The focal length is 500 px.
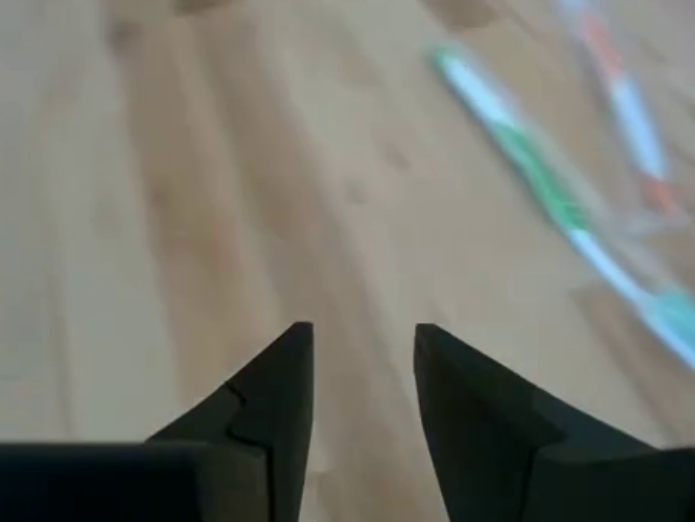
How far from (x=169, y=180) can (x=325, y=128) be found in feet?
0.260

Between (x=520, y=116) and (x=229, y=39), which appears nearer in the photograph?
(x=520, y=116)

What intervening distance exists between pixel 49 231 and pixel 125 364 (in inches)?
3.16

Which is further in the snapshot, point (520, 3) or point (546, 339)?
point (520, 3)

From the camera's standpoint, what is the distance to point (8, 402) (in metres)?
0.190

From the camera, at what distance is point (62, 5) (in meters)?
0.298

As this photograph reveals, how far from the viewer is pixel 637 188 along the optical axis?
22.1 centimetres

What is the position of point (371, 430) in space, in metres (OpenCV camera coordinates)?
(0.008, 0.061, 0.182)

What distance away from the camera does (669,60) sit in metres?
0.252

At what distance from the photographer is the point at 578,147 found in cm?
23.2

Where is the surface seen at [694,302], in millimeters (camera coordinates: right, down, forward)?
(132, 16, 198)

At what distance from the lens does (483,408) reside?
0.235ft

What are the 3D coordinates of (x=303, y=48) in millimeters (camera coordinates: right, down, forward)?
(-24, -115, 269)

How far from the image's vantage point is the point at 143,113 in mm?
255

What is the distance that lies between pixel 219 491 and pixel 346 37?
0.271 metres

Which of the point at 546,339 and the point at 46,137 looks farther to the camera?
the point at 46,137

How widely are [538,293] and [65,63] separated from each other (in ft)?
0.914

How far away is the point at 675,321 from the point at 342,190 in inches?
5.56

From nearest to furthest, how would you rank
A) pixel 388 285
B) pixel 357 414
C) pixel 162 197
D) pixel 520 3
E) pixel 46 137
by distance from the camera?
pixel 357 414, pixel 388 285, pixel 162 197, pixel 46 137, pixel 520 3

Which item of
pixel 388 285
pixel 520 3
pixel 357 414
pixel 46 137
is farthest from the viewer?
pixel 520 3

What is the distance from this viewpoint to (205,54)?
272mm

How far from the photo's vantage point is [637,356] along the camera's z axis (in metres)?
0.189

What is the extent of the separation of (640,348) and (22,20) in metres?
0.373
